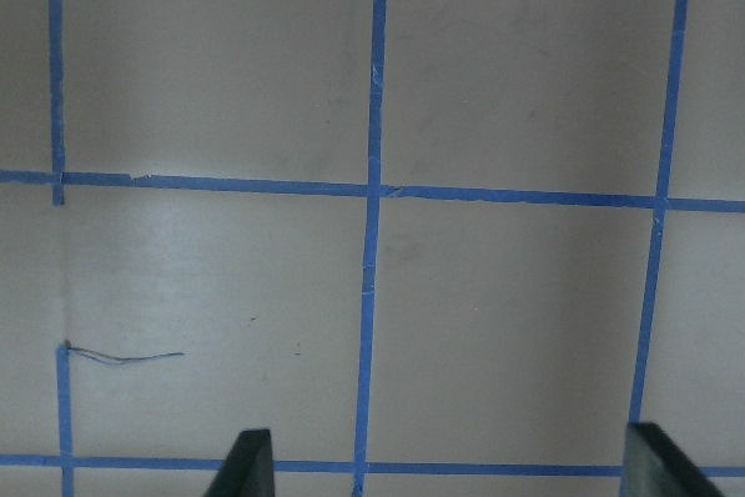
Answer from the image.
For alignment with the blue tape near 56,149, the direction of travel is left.
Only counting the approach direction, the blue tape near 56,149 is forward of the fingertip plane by 0.298 metres.
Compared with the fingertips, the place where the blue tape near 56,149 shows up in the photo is higher.
